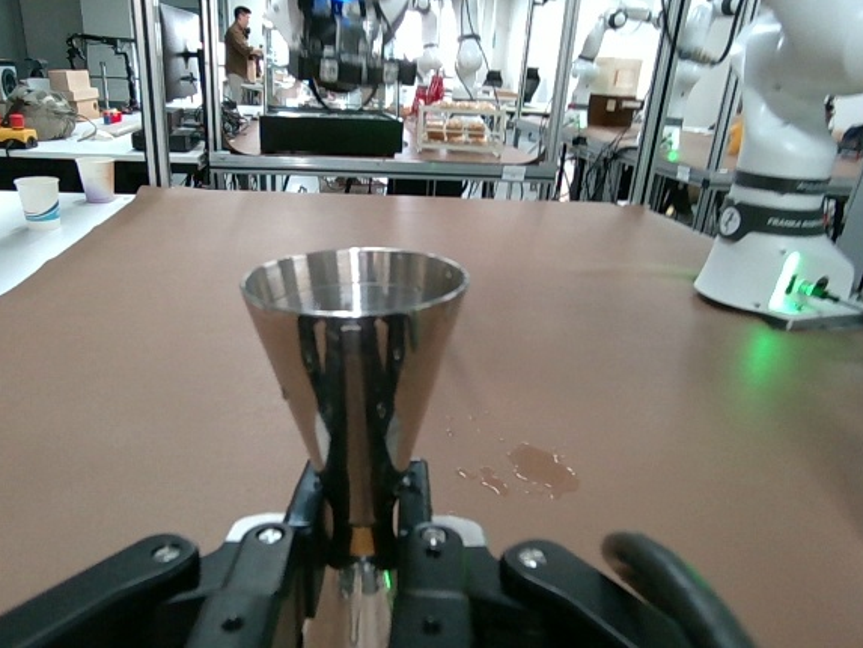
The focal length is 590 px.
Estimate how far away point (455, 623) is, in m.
0.087
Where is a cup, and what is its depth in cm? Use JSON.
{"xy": [38, 189], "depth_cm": 101.2}
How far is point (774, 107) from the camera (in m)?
0.735
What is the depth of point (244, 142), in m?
2.063
